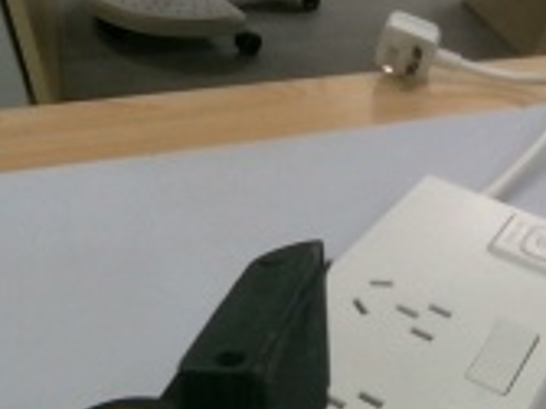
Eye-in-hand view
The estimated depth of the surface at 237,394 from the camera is 7.2 cm.
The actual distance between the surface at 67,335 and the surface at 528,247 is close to 16.8 cm.
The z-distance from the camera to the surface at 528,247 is 25.2 cm.
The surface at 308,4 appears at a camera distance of 197.7 cm.
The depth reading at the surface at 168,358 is 25.5 cm.
